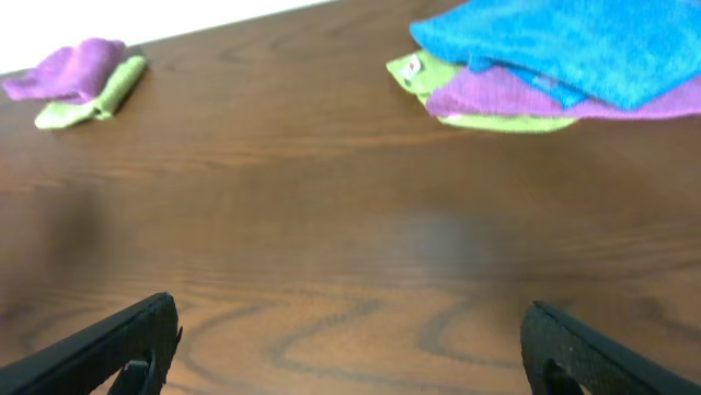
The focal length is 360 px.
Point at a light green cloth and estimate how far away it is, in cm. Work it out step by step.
Position in the image: (59, 115)
Endpoints: (45, 129), (139, 76)
Size in pixels = √((139 − 45)² + (129 − 76)²) = 108 px
Actual size ≈ 18.7 cm
Depth = focal length × actual size / size in pixels = 360 × 18.7 / 108 = 62.3 cm
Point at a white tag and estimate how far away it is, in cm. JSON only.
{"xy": [412, 67], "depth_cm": 44.3}
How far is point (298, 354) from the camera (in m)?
0.317
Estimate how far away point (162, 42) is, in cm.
69.1
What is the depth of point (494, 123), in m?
0.384
